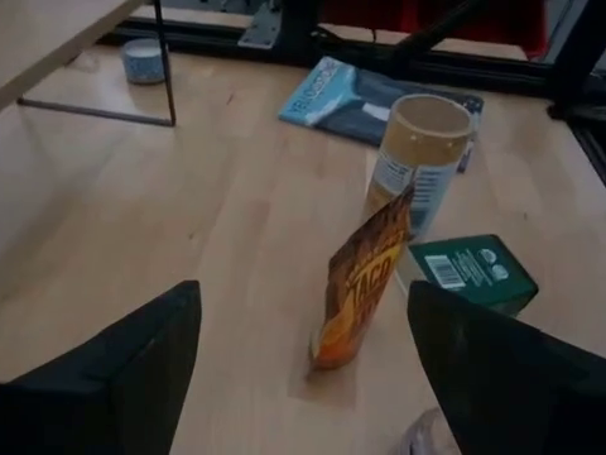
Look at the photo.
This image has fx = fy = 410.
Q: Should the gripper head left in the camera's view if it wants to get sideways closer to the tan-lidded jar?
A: No
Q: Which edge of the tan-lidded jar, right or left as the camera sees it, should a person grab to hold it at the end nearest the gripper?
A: Left
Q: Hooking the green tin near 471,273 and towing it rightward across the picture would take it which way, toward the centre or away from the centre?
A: Away from the centre
